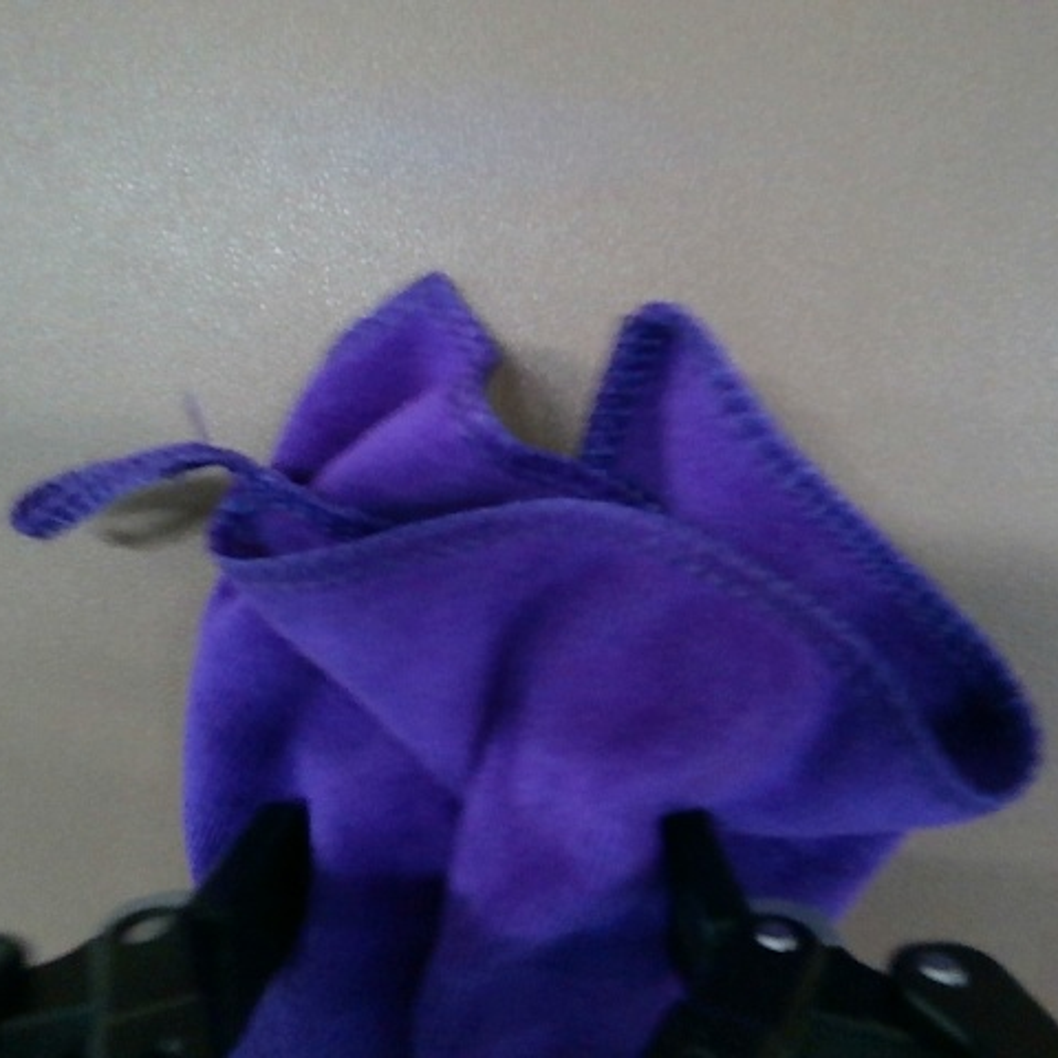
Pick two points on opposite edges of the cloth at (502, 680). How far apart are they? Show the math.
Real span ≈ 12.2 cm
Opposite edges: (189, 850), (841, 497)
Apparent span = √((841 − 189)² + (850 − 497)²) = 741 px
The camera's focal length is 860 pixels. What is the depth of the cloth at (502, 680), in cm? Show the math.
Depth = focal length × real span ÷ apparent span = 860 × 12.2 ÷ 741 = 14.2 cm
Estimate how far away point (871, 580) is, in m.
0.132
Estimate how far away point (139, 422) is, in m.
0.155
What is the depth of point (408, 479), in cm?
13.4
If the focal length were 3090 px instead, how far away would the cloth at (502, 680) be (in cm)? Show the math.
Depth = focal length × real span ÷ apparent span = 3090 × 12.2 ÷ 741 = 50.9 cm
